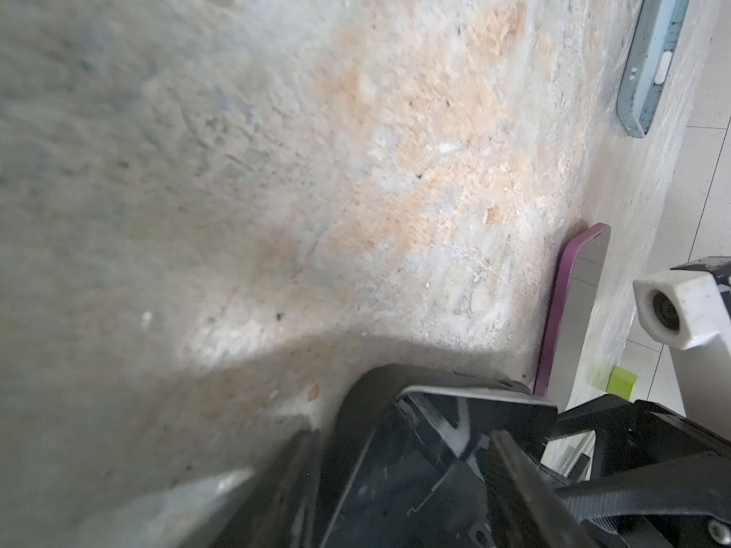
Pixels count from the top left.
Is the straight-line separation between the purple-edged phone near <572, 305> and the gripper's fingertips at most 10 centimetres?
no

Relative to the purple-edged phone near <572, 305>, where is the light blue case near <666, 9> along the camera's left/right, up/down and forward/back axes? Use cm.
6.1 right; 17.6 up; 0.2 forward

